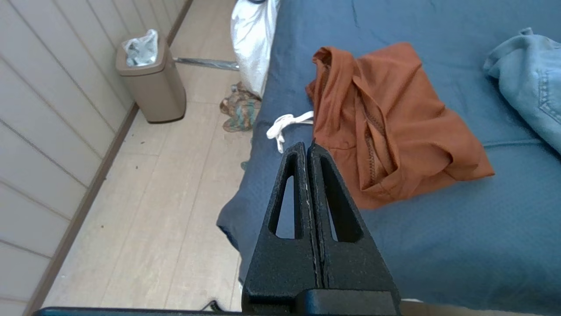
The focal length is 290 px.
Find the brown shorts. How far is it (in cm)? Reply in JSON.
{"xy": [394, 127], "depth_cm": 40.4}
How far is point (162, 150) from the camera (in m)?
1.194
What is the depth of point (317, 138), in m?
0.407
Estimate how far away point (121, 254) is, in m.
0.989
